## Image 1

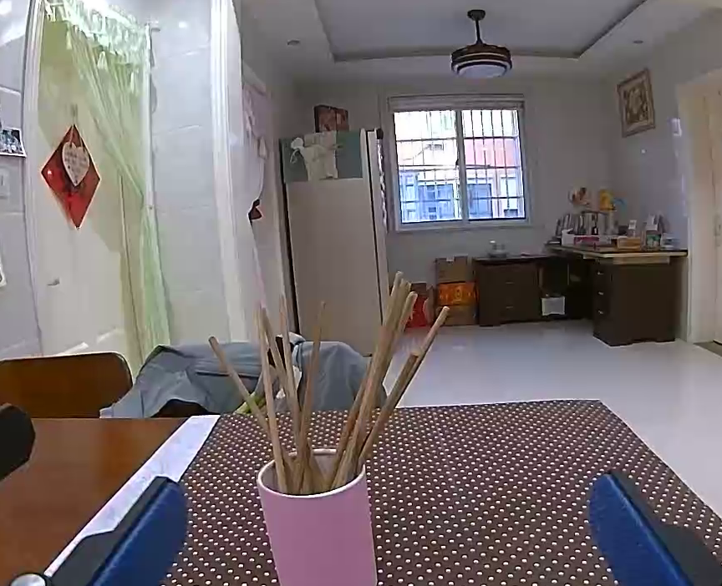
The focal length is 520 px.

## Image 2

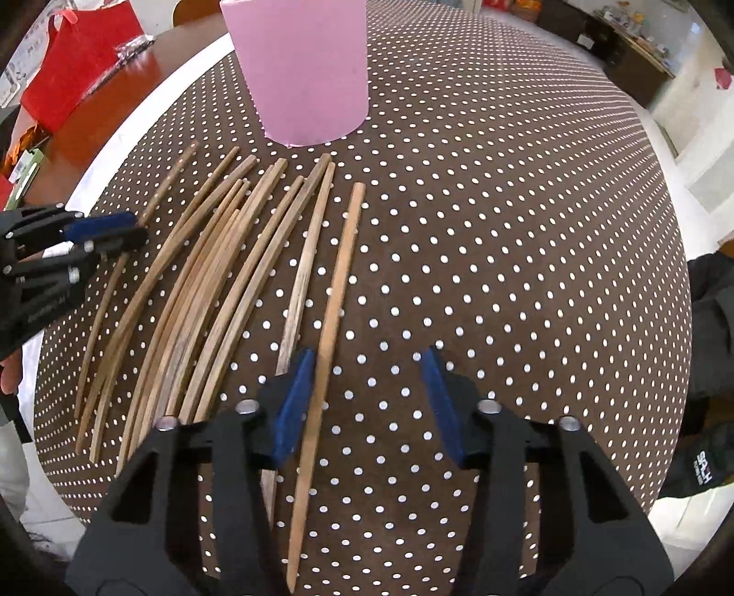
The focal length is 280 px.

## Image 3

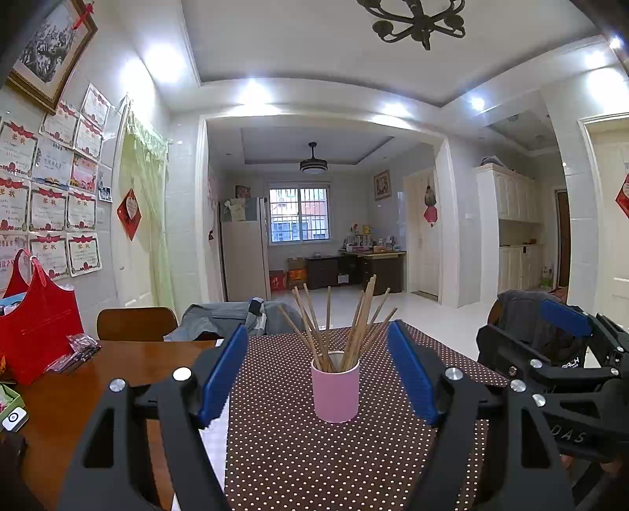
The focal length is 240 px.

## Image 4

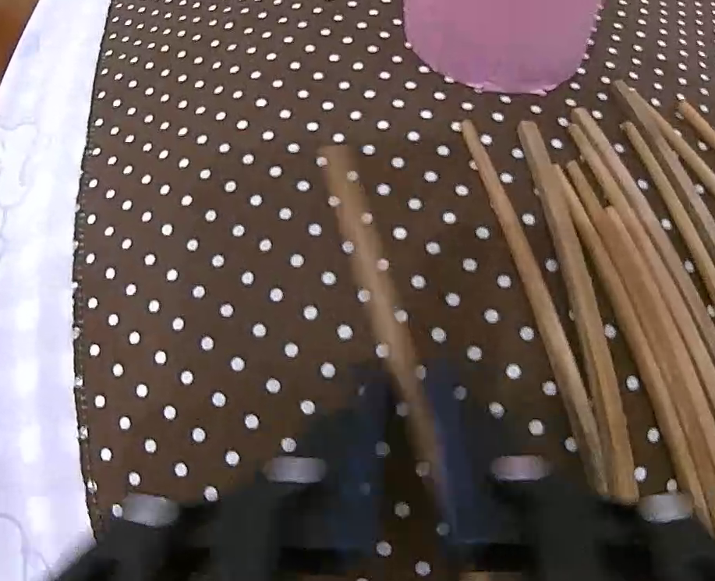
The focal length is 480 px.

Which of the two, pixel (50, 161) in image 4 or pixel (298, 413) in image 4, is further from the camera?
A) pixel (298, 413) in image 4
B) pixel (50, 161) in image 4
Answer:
B) pixel (50, 161) in image 4
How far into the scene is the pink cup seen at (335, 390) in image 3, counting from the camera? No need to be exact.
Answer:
1 ft
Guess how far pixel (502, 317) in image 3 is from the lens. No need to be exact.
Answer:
2 ft
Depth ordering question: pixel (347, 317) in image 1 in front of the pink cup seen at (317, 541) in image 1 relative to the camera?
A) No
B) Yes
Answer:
A) No
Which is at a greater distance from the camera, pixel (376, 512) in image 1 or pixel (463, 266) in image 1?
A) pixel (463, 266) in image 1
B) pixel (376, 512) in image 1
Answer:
A) pixel (463, 266) in image 1
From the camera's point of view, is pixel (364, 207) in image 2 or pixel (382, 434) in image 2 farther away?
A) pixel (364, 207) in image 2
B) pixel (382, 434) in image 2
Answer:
A) pixel (364, 207) in image 2
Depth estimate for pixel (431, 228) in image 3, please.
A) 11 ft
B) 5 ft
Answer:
A) 11 ft
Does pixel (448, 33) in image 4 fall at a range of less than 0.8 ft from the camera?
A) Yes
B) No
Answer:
A) Yes
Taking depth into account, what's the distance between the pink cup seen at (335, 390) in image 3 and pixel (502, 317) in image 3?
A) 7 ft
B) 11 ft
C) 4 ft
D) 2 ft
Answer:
D) 2 ft
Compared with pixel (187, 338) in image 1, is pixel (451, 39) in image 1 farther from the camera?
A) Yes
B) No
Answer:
A) Yes
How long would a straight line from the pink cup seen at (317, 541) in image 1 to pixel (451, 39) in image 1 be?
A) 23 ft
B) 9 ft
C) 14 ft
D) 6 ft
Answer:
C) 14 ft
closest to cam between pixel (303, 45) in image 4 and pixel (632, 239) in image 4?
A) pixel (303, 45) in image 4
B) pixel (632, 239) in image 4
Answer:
B) pixel (632, 239) in image 4
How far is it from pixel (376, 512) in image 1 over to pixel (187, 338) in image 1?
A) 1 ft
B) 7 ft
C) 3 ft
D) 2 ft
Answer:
B) 7 ft
